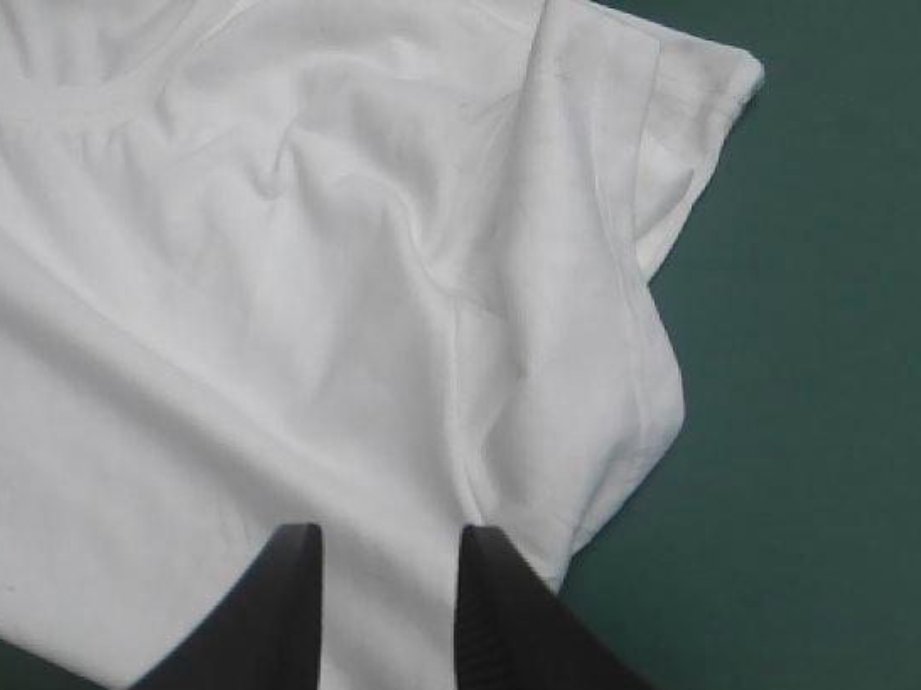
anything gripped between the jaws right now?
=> No, the jaws are open with nothing gripped
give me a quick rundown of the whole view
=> A wrinkled white T-shirt lies on a plain dark green surface, running off the left side of the frame. Its short sleeve points to the right and part of the neckline shows at the top left. Two dark gripper fingers come in from the bottom edge, spread apart over the fabric.
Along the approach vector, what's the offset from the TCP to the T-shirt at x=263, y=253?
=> ~0.224 m
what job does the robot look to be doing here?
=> Probably folding or flattening laundry
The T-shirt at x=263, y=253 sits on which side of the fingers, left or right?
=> left
